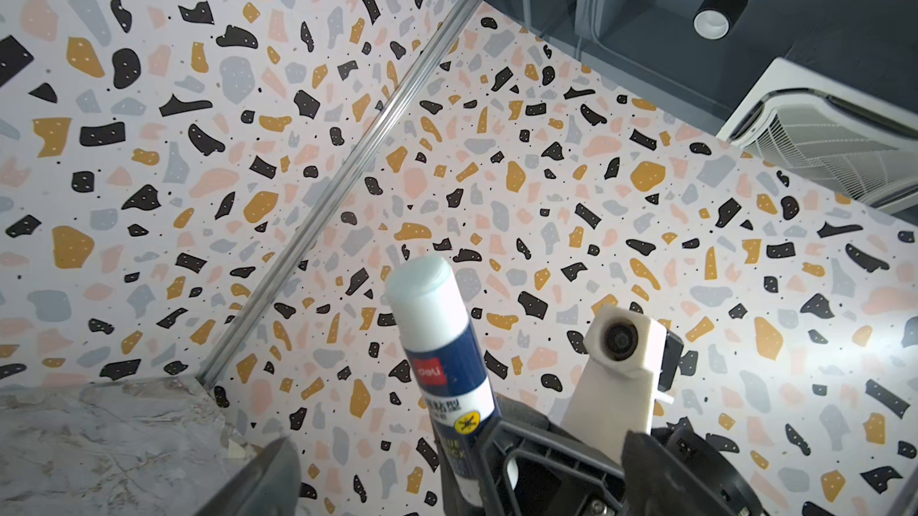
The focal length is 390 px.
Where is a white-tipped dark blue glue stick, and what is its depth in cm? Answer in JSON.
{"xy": [420, 289], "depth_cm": 12.1}
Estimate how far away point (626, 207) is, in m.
0.735
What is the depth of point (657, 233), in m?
0.714
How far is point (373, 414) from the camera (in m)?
0.719
